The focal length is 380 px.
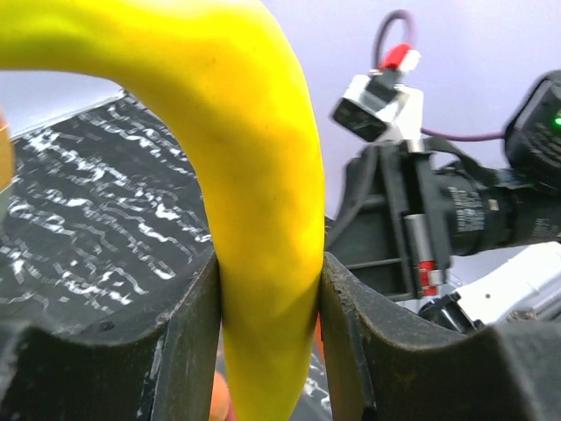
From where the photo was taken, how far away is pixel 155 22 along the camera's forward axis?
70 millimetres

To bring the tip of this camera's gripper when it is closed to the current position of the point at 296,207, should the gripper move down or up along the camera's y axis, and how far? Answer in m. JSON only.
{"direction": "up", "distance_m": 0.021}

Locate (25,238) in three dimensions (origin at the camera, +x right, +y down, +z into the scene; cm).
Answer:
(-35.3, 3.8, 51.4)

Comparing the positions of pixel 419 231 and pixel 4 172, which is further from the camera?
pixel 4 172

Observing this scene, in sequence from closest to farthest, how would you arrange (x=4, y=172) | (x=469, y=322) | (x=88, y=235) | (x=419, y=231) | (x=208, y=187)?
(x=208, y=187) < (x=419, y=231) < (x=4, y=172) < (x=469, y=322) < (x=88, y=235)

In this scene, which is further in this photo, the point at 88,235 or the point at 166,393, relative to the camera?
the point at 88,235

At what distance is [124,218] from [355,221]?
18.55 inches

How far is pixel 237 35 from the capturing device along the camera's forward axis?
7.8cm

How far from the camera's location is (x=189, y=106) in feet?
0.269

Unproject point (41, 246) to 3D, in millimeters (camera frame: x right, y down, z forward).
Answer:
(-330, 50, 513)

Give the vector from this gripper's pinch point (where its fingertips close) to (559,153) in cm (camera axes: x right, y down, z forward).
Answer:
(16.0, -5.2, 6.3)

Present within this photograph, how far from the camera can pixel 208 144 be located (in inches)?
3.54

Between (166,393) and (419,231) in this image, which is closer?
(166,393)

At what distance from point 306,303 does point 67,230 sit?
534 mm

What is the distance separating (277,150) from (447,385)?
66 millimetres

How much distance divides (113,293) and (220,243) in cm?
45.3

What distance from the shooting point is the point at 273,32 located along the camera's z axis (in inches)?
3.30

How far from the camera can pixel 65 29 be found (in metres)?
0.064

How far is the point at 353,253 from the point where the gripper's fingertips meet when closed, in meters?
0.101

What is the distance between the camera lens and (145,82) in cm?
7.7

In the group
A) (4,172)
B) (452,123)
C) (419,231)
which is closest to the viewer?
(419,231)

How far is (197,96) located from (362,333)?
5.9 cm

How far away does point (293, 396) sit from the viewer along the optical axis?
0.469 feet

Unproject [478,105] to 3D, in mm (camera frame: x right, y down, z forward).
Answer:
(338, -180, 651)

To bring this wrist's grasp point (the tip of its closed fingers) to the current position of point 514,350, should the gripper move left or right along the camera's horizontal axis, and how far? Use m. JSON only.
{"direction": "right", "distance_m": 0.024}

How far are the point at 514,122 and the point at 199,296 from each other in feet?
0.756

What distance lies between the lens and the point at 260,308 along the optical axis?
0.118 metres
